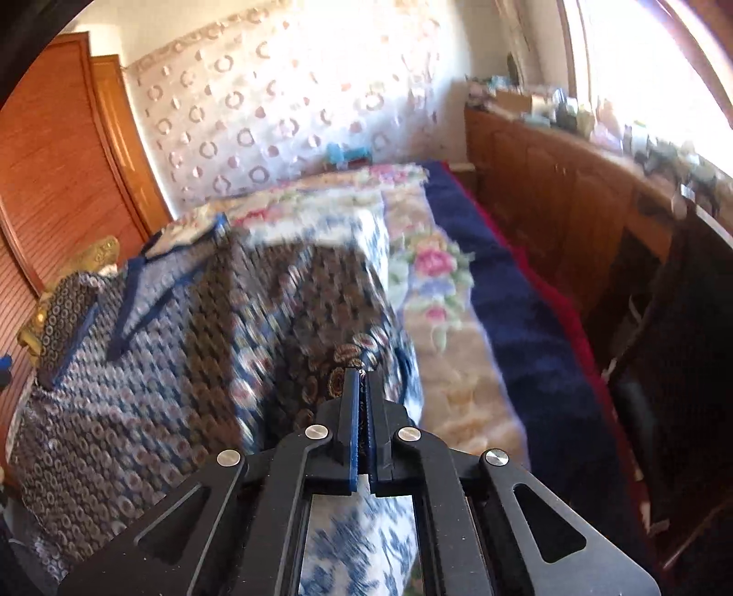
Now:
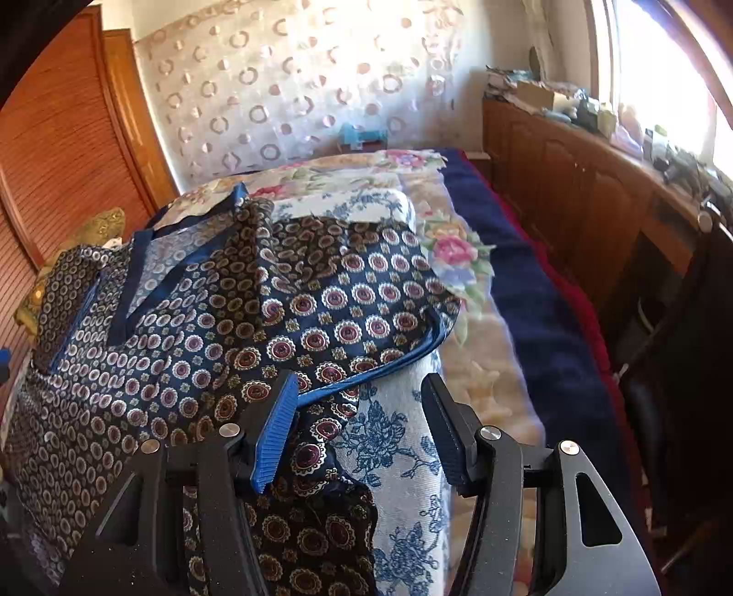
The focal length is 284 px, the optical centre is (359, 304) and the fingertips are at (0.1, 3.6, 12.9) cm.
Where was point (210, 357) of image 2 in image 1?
[190, 367]
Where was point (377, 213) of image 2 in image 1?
[341, 236]
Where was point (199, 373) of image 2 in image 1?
[181, 382]
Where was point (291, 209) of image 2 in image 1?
[265, 235]
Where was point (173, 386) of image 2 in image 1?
[161, 393]
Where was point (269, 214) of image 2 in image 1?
[243, 241]
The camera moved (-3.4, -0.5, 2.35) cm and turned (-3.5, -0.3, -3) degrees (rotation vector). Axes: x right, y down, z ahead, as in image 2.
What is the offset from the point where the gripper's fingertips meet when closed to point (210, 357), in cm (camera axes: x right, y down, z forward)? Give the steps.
In image 1: (190, 367)
Lens distortion: too large to triangulate
Estimated depth ≈ 17.2 cm
Right of the camera ≈ -10.2 cm
Down from the camera ≈ 3.7 cm
Offset = (right, down, depth) - fingertips = (-10.2, 3.7, 17.2) - (0.1, 3.6, 12.9) = (-10.3, 0.1, 4.3) cm
Between the fingers? no
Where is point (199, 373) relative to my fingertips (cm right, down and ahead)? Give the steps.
In image 1: (181, 382)
Lens distortion: too large to triangulate
Estimated depth ≈ 16.5 cm
Right of the camera ≈ -10.8 cm
Down from the camera ≈ 4.7 cm
Offset = (right, down, depth) - fingertips = (-10.8, 4.7, 16.5) - (0.1, 3.6, 12.9) = (-10.9, 1.1, 3.6) cm
Between the fingers? no
